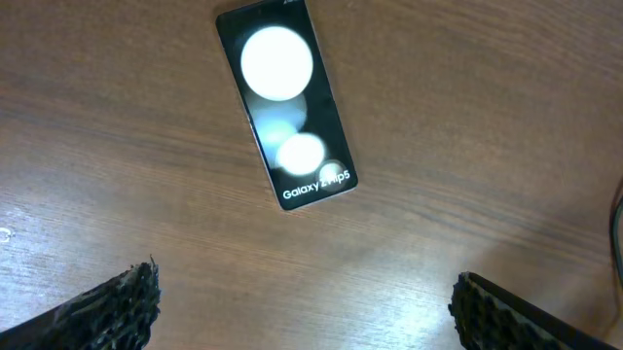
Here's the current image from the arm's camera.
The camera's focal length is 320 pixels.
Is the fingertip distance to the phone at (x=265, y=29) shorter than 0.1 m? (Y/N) N
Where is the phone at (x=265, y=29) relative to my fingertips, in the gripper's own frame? 0.036 m to the left, then 0.066 m up, then 0.197 m forward
